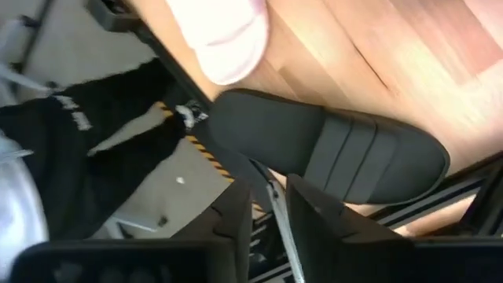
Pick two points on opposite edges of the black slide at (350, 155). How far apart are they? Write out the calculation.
Physical span ≈ 27.4 cm
Endpoints: (209, 127), (443, 175)
Span in pixels = √((443 − 209)² + (175 − 127)²) = 239 px
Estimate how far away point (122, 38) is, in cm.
134.6
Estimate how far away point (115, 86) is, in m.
0.660
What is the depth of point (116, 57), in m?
1.395
